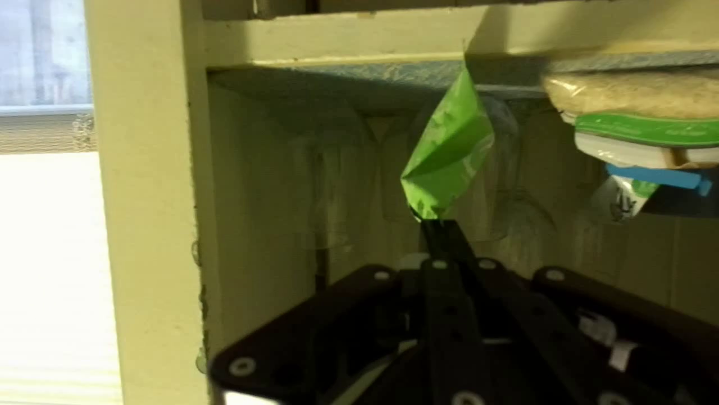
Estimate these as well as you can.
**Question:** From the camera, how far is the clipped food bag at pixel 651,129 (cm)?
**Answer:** about 23.6cm

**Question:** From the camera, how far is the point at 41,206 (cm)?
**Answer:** about 55.7cm

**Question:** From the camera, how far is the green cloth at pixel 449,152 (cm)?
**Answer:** about 16.4cm

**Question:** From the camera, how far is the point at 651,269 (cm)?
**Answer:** about 46.5cm

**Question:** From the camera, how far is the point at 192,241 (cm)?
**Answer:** about 19.3cm

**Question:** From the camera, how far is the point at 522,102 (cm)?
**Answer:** about 36.3cm

